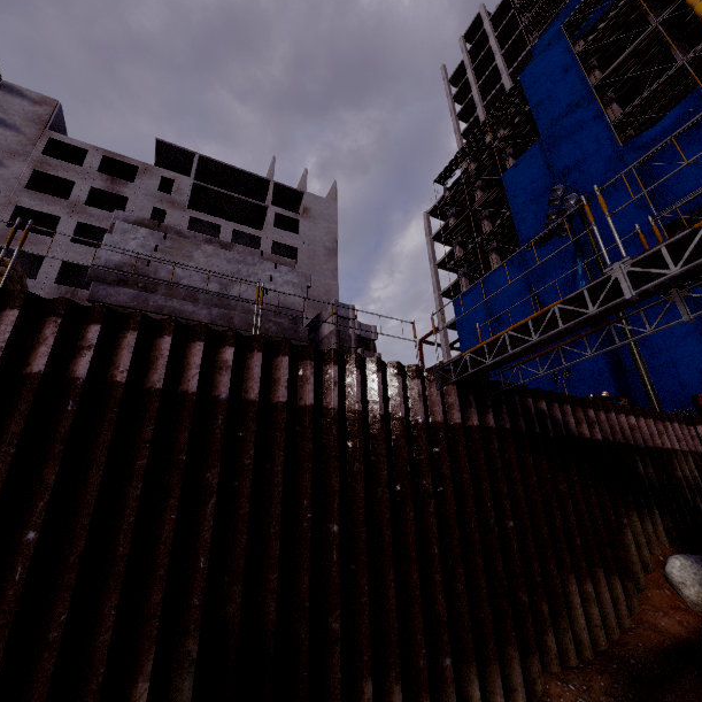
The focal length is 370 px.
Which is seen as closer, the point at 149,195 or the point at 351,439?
the point at 351,439

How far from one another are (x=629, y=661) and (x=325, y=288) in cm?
3515

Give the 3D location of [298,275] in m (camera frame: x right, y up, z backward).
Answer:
(-1.25, 1.77, -8.62)

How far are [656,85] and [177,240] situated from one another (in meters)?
29.2

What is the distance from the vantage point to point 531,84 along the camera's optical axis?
31002mm

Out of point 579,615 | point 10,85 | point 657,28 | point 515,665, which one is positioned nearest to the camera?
point 515,665

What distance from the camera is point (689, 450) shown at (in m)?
12.3

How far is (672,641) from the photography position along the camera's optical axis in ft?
24.5

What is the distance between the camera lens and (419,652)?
584 centimetres

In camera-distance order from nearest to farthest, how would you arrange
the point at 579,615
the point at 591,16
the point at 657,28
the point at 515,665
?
the point at 515,665
the point at 579,615
the point at 657,28
the point at 591,16

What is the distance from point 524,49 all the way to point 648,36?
86.9 feet

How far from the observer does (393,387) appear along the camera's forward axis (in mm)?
7756

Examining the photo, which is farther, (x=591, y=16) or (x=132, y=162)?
(x=132, y=162)

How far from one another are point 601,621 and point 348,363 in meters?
7.72

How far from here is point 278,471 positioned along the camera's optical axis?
5941 millimetres

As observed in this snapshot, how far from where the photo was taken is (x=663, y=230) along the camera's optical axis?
2035 cm

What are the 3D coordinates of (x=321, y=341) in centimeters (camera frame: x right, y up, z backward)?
(-71, 21, -862)

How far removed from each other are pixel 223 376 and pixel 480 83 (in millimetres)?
57027

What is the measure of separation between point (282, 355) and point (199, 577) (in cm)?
361

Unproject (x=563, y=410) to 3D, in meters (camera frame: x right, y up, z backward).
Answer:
(5.78, -1.63, -10.09)

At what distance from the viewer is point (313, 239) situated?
1608 inches

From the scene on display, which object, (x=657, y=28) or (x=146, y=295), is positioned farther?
(x=657, y=28)

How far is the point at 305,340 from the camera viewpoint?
26.1ft
